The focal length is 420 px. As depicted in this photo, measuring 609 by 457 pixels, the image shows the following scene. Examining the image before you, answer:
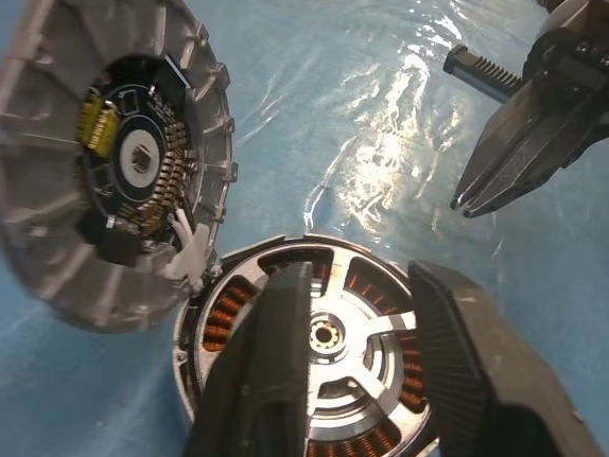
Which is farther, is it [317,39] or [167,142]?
[317,39]

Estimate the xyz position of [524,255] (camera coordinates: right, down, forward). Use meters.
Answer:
(0.139, 0.017, 0.258)

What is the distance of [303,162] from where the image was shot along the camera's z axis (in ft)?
0.900

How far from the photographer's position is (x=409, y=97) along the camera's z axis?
36.9cm

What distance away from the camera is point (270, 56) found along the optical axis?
0.370 meters

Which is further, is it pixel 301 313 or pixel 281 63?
pixel 281 63

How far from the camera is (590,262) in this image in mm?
268

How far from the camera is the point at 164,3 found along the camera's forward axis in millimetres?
109

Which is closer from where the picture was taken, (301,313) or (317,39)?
(301,313)

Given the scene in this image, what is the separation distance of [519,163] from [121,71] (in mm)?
138

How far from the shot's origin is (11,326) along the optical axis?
15.3 cm

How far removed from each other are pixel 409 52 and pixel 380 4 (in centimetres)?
14.5

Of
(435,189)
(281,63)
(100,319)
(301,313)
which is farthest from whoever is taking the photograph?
(281,63)

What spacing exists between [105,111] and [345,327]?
0.102 m

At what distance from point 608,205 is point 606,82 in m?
0.216

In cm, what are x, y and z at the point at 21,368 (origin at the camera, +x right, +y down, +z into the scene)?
(-9.8, 4.9, 14.3)

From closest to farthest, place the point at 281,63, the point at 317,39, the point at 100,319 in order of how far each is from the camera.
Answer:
the point at 100,319
the point at 281,63
the point at 317,39

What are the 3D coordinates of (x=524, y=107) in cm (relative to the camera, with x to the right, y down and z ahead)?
(9.0, -4.9, 16.7)

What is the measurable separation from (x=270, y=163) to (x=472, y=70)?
12.9 cm

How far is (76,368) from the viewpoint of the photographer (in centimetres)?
14.7

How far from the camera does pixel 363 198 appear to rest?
10.18 inches

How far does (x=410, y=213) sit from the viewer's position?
0.259 meters

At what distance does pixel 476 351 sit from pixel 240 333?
0.126ft
